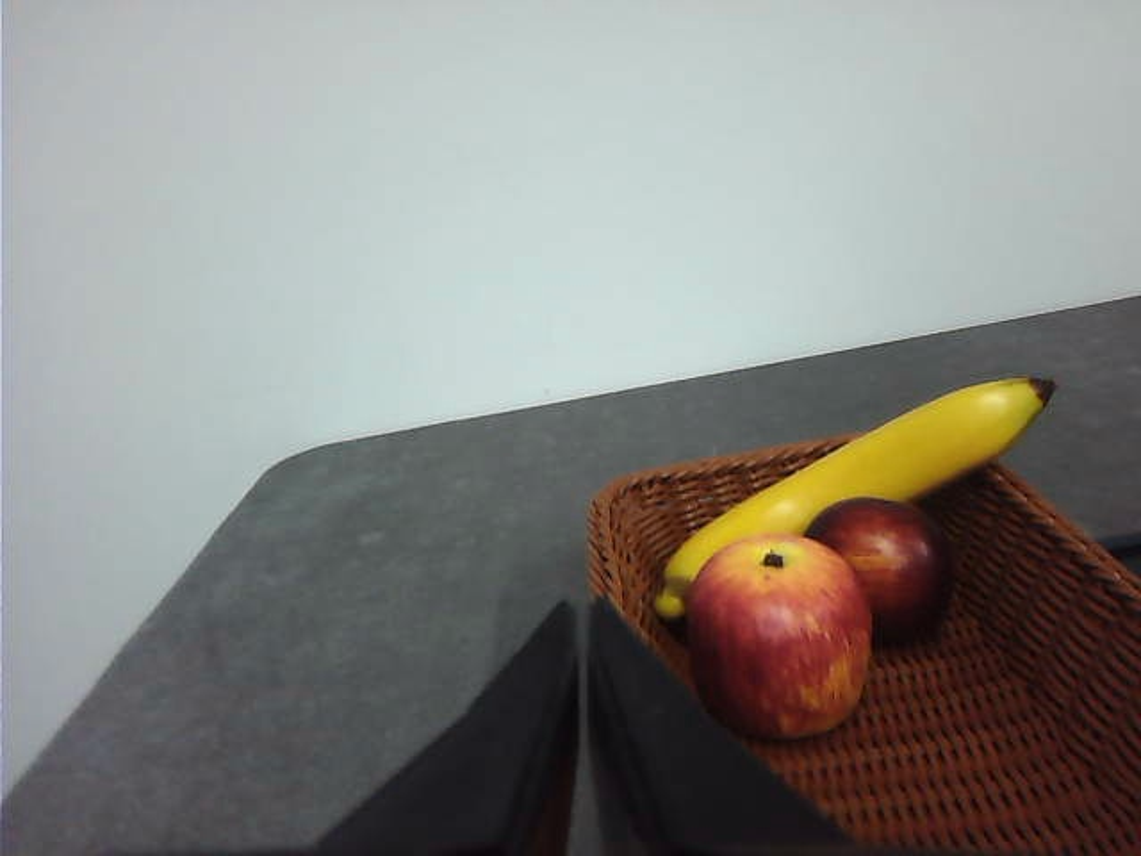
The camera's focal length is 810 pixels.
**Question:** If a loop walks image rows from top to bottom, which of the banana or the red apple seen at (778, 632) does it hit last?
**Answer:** the red apple

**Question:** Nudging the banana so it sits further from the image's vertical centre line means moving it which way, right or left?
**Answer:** right

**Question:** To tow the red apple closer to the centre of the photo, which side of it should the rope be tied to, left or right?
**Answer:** left

